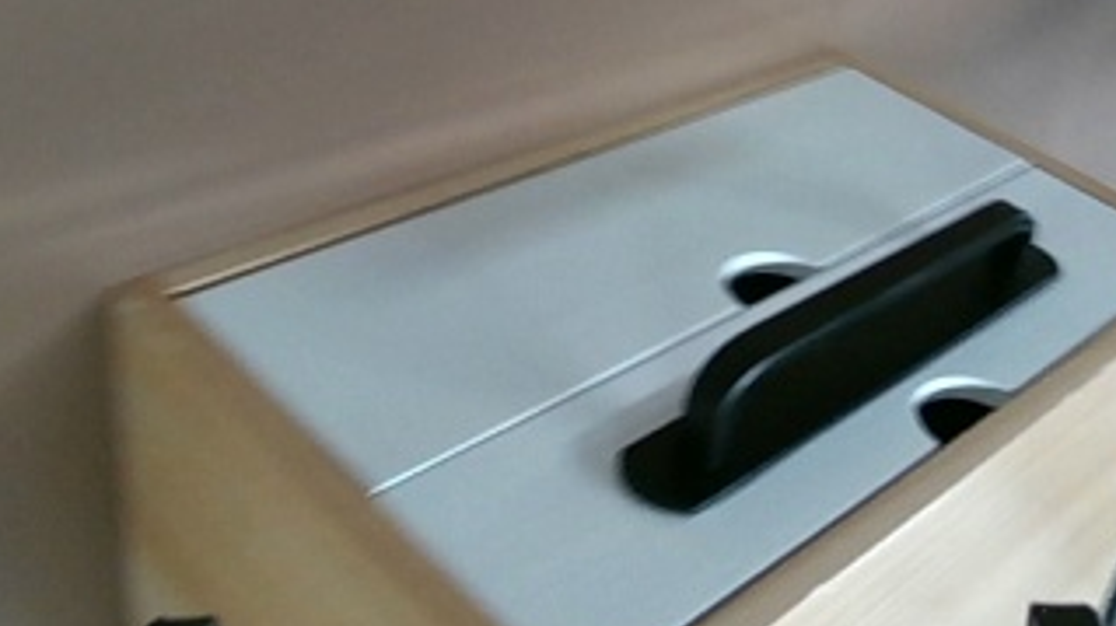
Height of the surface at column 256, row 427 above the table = 7.6 cm
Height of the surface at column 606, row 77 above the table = 0.0 cm
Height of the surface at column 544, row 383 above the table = 10.7 cm
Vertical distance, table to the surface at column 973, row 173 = 11.0 cm
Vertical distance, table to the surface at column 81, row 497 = 0.0 cm
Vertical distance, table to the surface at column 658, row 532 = 17.0 cm
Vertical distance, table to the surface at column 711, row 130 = 2.5 cm
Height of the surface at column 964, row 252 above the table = 16.2 cm
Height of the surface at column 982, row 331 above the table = 17.2 cm
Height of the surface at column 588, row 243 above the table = 5.9 cm
